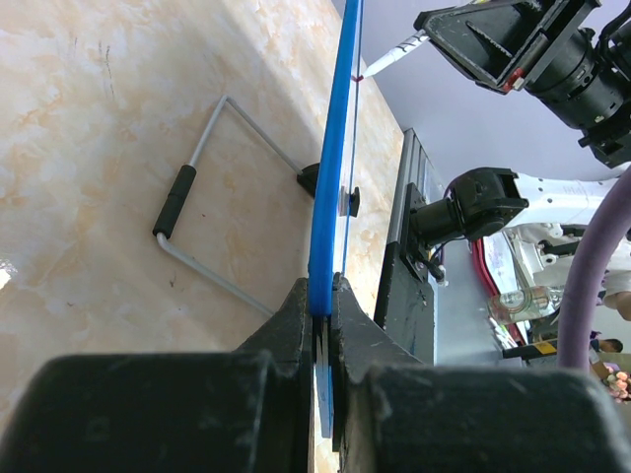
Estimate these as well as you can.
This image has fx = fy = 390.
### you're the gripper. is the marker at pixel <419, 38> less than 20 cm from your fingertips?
No.

